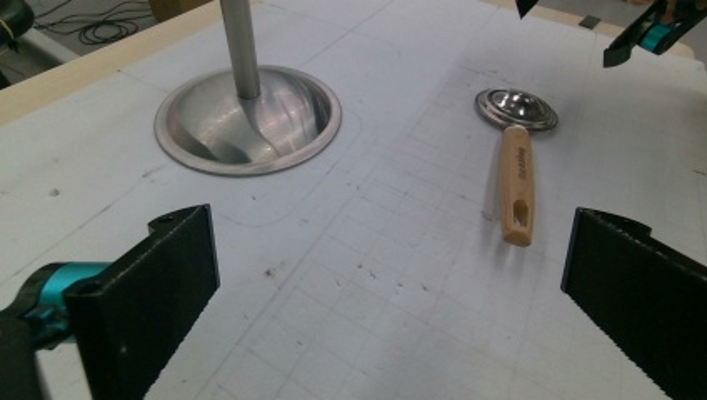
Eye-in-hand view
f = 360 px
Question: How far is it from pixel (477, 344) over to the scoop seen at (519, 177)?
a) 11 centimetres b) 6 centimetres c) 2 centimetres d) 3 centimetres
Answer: a) 11 centimetres

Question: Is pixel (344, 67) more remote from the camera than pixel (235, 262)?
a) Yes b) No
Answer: a) Yes

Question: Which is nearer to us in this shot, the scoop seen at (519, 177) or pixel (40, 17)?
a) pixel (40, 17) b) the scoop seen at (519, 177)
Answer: b) the scoop seen at (519, 177)

